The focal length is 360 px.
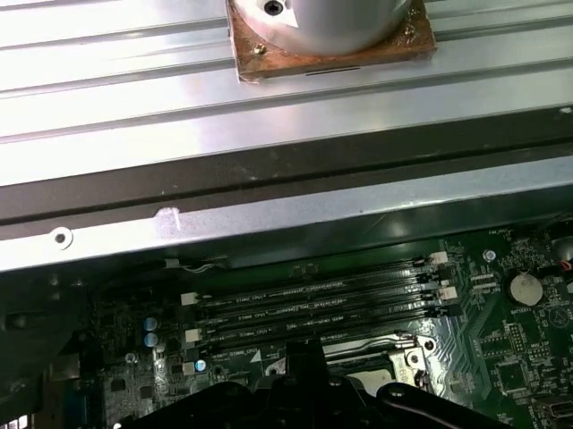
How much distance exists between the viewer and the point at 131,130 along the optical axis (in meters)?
0.26

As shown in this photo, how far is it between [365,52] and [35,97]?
0.836ft

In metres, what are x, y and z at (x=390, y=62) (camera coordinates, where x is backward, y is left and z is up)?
(-0.278, -0.083, 0.123)

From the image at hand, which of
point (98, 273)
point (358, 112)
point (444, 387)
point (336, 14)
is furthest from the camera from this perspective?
point (358, 112)

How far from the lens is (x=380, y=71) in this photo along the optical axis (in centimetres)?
27.7

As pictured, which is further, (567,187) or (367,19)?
(367,19)

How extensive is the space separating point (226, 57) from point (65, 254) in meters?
0.24

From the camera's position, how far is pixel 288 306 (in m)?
0.21

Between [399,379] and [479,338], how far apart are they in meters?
0.06

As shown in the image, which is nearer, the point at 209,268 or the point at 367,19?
the point at 209,268

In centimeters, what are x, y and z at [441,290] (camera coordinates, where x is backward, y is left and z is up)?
(-20.3, -9.0, -4.1)

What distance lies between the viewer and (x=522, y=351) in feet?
0.70

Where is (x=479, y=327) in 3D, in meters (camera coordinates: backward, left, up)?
(-0.215, -0.119, -0.067)

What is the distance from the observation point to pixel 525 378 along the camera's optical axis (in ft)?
0.68

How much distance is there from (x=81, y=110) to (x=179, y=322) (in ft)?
0.58

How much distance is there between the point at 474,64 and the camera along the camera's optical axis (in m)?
0.28

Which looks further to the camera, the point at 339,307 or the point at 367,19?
the point at 367,19

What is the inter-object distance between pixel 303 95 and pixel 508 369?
9.00 inches

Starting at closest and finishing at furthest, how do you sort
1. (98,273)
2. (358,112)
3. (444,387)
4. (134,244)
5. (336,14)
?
(134,244)
(98,273)
(444,387)
(336,14)
(358,112)

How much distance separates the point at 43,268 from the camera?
7.7cm

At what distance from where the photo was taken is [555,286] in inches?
8.73

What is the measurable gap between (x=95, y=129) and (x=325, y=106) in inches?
6.81

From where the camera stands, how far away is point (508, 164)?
0.263 ft
